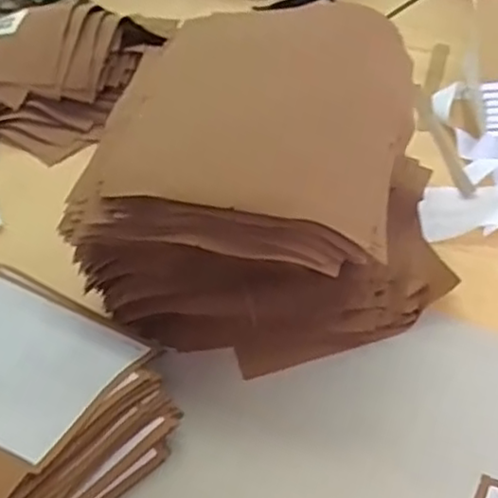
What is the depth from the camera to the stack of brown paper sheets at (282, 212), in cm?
52.4
